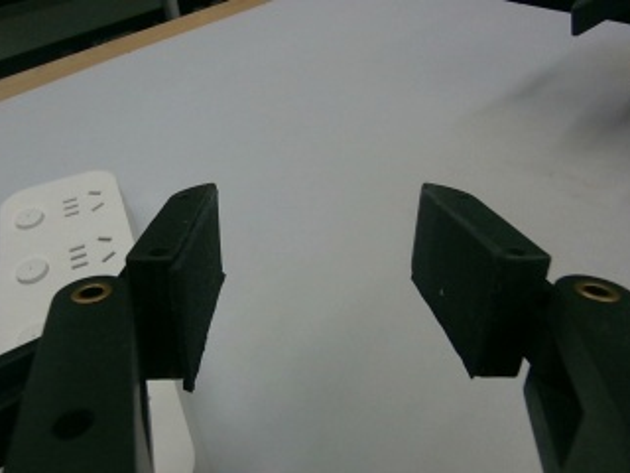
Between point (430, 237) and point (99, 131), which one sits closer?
point (430, 237)

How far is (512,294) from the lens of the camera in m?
0.08

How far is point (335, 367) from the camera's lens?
0.20 meters

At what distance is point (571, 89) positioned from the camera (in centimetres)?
39.4

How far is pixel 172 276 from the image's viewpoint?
7.5 centimetres

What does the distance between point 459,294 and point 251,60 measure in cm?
42.1

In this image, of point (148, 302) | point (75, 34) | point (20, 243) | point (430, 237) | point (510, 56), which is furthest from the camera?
point (75, 34)

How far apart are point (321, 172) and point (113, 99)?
22.8cm

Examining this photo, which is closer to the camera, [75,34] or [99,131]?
[99,131]

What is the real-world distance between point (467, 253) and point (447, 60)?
0.41 m

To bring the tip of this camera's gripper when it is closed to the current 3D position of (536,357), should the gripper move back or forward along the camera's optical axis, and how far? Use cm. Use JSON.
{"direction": "back", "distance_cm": 2.8}

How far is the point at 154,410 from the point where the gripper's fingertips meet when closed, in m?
0.11

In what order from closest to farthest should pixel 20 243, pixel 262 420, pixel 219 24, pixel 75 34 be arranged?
1. pixel 262 420
2. pixel 20 243
3. pixel 219 24
4. pixel 75 34

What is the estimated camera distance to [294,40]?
1.585 ft

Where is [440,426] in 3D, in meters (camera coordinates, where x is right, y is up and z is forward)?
(0.054, -0.082, 0.187)

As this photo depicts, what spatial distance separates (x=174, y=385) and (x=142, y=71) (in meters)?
0.37

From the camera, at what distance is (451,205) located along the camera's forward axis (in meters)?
0.10

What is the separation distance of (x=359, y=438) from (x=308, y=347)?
49 mm

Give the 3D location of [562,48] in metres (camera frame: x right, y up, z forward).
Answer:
(0.254, 0.194, 0.453)

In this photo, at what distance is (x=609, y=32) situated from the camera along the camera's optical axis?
1.575ft

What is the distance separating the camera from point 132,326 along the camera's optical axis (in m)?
0.07

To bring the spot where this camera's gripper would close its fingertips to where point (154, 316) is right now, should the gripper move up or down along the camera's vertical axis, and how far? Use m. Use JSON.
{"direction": "down", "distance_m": 0.019}

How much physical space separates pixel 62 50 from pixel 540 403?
76.75 inches

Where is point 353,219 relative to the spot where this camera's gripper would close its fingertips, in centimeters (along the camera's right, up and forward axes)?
(2.6, 0.6, 16.9)

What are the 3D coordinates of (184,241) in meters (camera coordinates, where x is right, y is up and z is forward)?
(-0.026, -0.001, 0.083)

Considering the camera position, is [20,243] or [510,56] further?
[510,56]

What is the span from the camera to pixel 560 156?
32.3 centimetres
